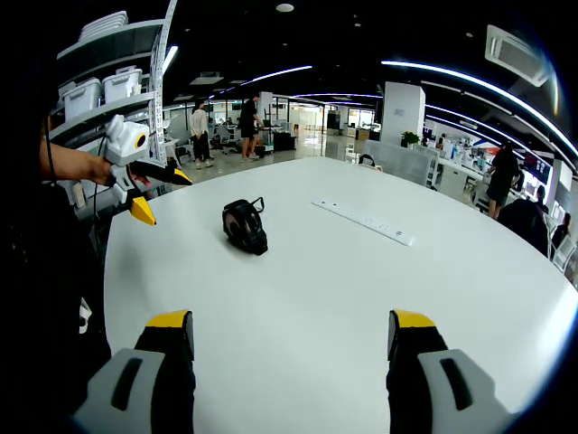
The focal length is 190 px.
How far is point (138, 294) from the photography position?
23.5cm

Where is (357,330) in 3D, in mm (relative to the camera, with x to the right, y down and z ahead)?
(86, 144, 215)

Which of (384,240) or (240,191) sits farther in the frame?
(240,191)

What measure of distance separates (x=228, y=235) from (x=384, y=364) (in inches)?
13.95

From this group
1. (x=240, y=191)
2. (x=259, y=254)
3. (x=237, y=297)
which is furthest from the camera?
(x=240, y=191)

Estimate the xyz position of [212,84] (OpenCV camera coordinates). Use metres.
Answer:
(-2.447, -4.242, 4.350)

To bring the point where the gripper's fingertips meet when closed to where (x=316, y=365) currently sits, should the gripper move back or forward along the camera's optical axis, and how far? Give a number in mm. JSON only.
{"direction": "forward", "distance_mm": 50}

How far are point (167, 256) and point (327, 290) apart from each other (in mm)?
316

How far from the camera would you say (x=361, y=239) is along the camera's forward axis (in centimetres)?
39.5

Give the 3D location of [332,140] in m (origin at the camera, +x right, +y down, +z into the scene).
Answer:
(1.206, -2.449, 5.240)

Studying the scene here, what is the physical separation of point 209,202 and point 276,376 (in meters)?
0.51

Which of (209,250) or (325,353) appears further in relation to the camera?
(209,250)

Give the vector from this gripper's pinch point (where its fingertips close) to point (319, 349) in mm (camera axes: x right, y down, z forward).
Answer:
(29, 93, 69)

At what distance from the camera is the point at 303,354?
0.19 m

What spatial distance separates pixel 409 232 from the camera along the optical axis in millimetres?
418

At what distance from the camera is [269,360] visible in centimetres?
18.1

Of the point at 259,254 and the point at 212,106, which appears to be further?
the point at 212,106

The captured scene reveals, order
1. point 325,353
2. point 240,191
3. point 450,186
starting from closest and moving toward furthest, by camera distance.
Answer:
point 325,353, point 240,191, point 450,186

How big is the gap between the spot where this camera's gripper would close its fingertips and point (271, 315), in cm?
13.4

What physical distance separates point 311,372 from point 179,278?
0.26 m

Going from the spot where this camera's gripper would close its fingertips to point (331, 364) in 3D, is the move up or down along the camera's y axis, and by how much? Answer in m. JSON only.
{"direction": "down", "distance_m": 0.105}

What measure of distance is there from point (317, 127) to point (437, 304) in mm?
6206

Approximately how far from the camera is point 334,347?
7.69 inches

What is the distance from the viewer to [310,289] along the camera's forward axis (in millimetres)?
280

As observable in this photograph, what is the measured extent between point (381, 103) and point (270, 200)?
604.9 cm

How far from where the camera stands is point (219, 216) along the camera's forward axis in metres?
0.47

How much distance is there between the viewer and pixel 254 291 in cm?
27.3
